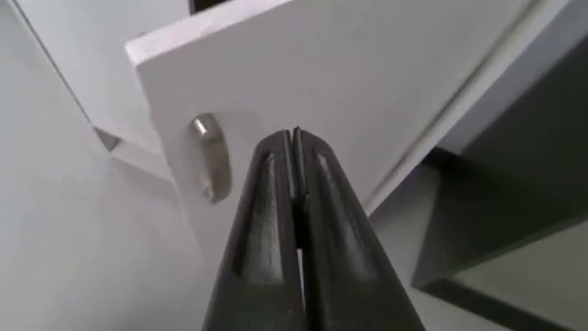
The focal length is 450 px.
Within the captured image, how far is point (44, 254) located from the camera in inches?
34.77

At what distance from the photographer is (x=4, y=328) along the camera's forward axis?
0.830 m

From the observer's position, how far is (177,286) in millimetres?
891

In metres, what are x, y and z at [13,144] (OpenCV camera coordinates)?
(-0.636, -0.049, 0.969)

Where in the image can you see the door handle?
(211, 153)

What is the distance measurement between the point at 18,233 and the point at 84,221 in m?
0.136

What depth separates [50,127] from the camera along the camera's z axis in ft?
3.264

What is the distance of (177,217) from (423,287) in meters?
0.532

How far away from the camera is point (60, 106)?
3.340ft

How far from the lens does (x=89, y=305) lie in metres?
0.857

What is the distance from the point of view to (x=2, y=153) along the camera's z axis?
0.958 m

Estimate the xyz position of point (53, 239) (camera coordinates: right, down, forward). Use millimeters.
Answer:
(-501, 153, 896)

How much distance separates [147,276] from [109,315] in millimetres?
100

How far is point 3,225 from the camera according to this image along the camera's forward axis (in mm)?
895

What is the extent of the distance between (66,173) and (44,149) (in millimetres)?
84
